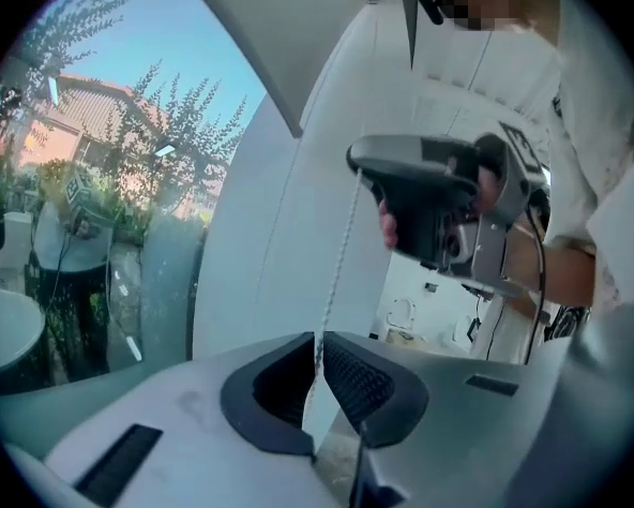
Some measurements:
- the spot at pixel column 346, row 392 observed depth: 7.3 centimetres
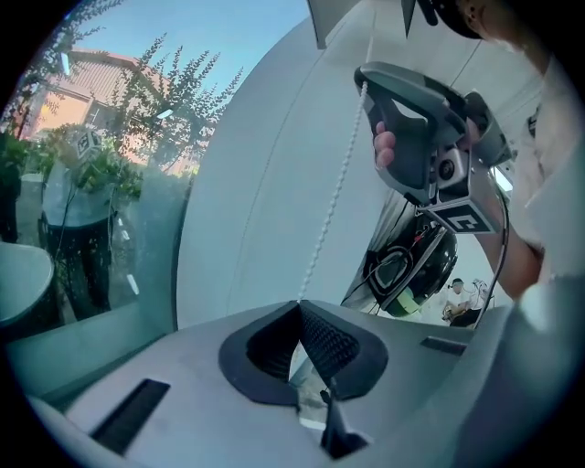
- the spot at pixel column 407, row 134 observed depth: 8.1 centimetres
